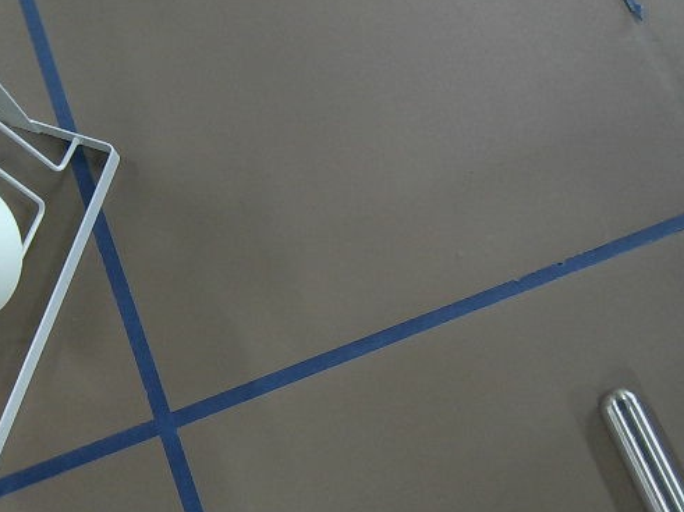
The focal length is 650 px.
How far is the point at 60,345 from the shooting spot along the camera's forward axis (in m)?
0.39

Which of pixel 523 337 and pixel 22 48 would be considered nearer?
pixel 523 337

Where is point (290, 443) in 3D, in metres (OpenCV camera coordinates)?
(-0.030, 0.111, 0.379)

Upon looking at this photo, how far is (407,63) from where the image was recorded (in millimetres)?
452

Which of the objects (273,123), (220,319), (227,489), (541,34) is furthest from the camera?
(541,34)

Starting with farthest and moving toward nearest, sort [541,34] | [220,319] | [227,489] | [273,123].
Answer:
[541,34] > [273,123] > [220,319] > [227,489]

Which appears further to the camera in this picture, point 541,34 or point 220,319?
point 541,34

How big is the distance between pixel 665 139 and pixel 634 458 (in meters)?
0.22

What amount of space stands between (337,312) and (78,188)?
0.18 meters

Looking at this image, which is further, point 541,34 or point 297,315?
point 541,34

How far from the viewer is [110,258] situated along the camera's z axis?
0.40 m

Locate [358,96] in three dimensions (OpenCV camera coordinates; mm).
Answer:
(11, -108, 443)

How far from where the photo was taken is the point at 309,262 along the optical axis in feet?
1.34

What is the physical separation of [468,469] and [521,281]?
0.12 meters

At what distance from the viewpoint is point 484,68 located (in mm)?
454

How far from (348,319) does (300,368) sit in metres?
0.04

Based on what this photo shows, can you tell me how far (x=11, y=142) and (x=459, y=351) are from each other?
0.31 meters

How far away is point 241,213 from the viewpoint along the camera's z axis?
417 mm

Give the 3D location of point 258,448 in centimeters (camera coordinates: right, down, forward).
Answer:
(-4.9, 11.3, 37.7)

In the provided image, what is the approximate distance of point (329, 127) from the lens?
1.431 feet

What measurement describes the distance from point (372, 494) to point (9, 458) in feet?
0.69

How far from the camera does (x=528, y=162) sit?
0.44 metres

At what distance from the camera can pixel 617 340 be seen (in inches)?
15.97
